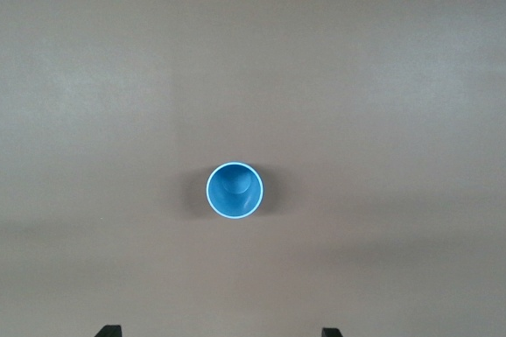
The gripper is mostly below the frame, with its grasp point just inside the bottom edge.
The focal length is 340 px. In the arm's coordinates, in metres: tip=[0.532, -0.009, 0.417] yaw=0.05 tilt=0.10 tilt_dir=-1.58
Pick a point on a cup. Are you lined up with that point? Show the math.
Cup: pixel (235, 189)
Going straight down, the gripper lands at: (239, 195)
Error right in the picture ≈ -0.007 m
Error up in the picture ≈ 0.008 m
Picture right, in the arm's axes = (cos(yaw), sin(yaw)) = (cos(0.05), sin(0.05)) = (0.999, 0.050)
Picture up, in the arm's axes = (-sin(yaw), cos(yaw)) = (-0.050, 0.999)
Move = error right × picture right + error up × picture up = -0.007 × (0.999, 0.050) + 0.008 × (-0.050, 0.999) = (-0.007, 0.008) m
New position = tip + move = (0.532, -0.009) + (-0.007, 0.008) = (0.525, -0.001) m
Length of the move = √((-0.007)² + 0.008²) = 0.011 m
Lined up (within 0.02 m)? 0.011 < 0.02, so yes
